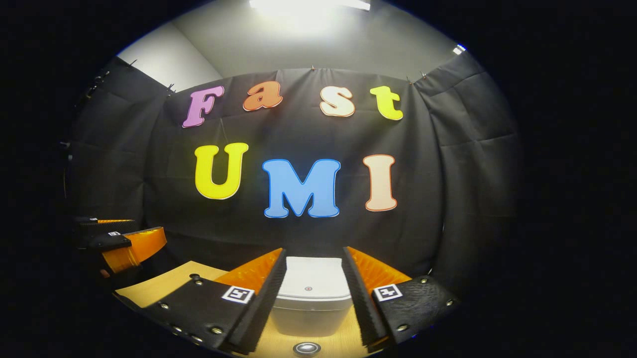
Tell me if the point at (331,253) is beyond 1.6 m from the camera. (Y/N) N
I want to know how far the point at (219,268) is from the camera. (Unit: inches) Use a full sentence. The distance from the camera to the point at (219,268) is 24 in.
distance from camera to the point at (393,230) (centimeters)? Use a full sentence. The depth of the point at (393,230) is 70 cm.
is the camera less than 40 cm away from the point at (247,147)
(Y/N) N
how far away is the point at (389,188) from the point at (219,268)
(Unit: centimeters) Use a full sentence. The vector from the point at (219,268) to the point at (389,188) has a length of 101 cm.
